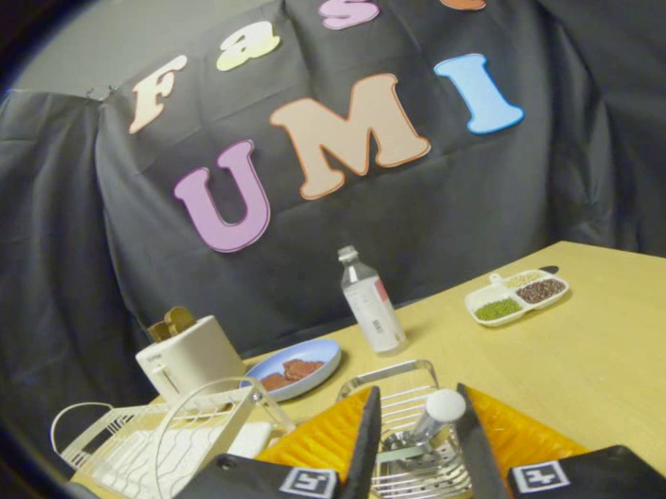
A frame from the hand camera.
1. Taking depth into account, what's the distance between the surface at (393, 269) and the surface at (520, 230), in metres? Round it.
0.34 m
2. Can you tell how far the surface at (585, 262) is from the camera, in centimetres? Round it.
43 cm
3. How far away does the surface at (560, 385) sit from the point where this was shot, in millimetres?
197 mm
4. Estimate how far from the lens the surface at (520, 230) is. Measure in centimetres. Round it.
65 cm
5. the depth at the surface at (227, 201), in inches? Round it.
34 in
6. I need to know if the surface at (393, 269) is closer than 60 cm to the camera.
no
